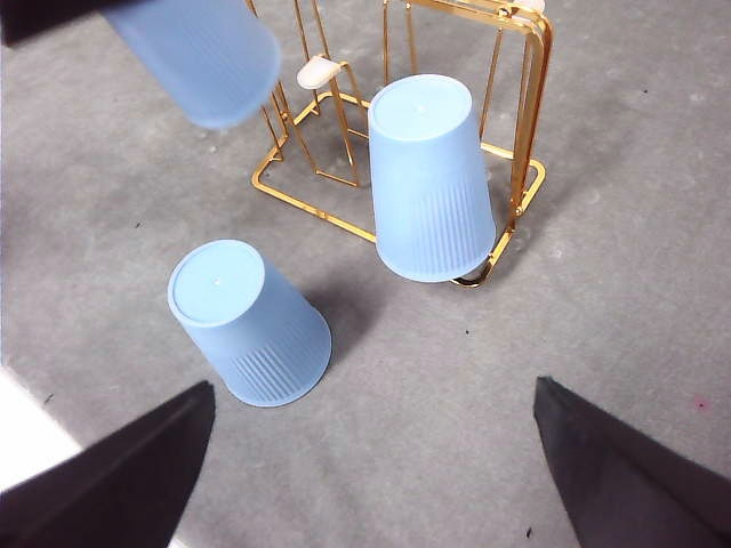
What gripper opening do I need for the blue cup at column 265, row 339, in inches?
roughly 2.6 inches
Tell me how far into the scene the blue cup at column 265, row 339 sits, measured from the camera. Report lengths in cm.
roughly 29.9 centimetres
